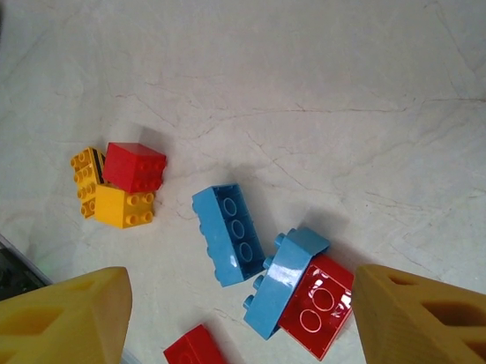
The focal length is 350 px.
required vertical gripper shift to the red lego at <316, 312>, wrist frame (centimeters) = down 9.7
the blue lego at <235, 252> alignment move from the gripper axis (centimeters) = left 0.1 and down 8.1
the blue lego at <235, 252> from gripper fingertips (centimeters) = 13.0
